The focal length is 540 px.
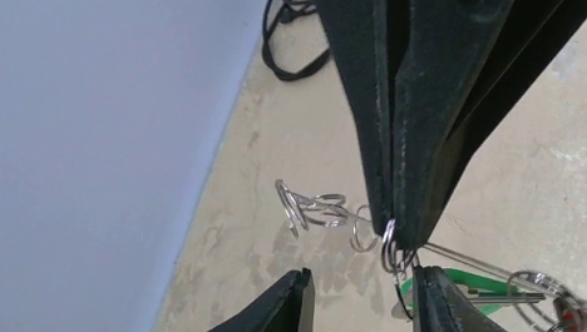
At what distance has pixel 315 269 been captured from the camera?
0.512 m

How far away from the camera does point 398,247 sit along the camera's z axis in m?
0.137

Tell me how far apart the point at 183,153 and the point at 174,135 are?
0.025 m

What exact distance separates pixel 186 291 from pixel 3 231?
19.5 cm

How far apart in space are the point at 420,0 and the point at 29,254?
25.14 inches

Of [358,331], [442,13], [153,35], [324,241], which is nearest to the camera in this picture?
[442,13]

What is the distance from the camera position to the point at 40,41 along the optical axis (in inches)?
25.43

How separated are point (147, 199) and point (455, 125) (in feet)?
2.093

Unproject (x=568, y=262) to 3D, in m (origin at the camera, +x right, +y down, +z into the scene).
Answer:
(0.185, 0.065, 0.335)

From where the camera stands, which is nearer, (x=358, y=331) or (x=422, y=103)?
(x=422, y=103)

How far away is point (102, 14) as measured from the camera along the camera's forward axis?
68.5cm

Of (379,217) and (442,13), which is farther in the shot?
(379,217)

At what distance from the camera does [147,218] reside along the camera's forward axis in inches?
28.10

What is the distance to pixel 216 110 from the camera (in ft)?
2.543

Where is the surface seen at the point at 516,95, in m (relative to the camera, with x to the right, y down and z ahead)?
(0.056, -0.018, 0.128)

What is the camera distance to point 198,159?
0.758 m

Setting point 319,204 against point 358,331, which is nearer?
point 358,331

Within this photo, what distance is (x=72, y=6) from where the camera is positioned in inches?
26.18

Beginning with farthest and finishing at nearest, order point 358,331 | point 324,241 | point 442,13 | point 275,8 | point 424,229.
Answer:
point 275,8 → point 324,241 → point 358,331 → point 424,229 → point 442,13

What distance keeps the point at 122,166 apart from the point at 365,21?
63.9cm

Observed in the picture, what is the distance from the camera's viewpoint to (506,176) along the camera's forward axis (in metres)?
0.398

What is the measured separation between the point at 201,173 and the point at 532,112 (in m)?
0.474

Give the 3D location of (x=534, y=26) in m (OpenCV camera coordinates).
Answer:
(0.050, -0.029, 0.107)
